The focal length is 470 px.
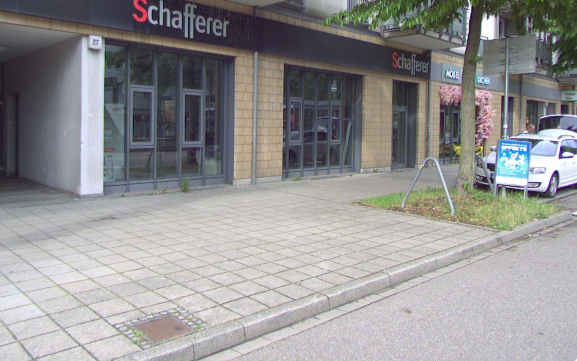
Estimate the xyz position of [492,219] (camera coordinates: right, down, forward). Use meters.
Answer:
(3.31, 0.59, 8.27)

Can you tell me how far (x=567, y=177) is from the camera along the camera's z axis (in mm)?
12887

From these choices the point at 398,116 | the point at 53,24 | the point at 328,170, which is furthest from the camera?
the point at 398,116

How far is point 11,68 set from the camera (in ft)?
36.3

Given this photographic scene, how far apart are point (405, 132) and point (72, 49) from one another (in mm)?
12730

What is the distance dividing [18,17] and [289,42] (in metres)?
6.56

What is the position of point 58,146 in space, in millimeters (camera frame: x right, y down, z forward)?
(-4722, -643, 9114)

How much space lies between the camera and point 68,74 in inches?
338

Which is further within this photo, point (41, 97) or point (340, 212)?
point (41, 97)

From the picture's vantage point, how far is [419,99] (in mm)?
17309

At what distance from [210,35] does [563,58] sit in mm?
20471

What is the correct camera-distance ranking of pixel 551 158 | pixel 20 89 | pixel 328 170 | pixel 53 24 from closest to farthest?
pixel 53 24 < pixel 20 89 < pixel 551 158 < pixel 328 170

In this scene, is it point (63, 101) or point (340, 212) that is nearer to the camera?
point (340, 212)

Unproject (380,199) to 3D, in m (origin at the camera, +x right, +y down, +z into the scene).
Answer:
(1.80, 0.34, 9.76)

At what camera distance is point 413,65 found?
16.4m

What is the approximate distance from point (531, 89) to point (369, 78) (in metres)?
14.4

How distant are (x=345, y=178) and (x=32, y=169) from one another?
26.2 ft

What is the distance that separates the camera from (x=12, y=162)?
11806mm

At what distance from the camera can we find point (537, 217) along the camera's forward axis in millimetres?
8697

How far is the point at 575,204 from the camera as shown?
11377 mm

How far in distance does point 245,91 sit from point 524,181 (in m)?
6.18

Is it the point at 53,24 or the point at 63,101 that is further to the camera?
the point at 63,101

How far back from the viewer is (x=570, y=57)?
23.8 m
